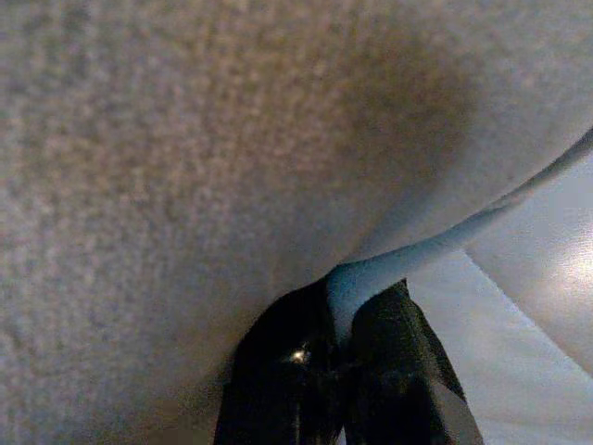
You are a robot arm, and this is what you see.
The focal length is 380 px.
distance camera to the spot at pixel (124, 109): 1.9 inches
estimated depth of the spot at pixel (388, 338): 2.4 inches
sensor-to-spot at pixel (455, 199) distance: 2.4 inches
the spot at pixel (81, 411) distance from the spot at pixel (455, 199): 2.6 inches
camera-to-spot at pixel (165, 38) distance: 1.9 inches
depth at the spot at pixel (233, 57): 1.9 inches
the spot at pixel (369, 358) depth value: 2.4 inches
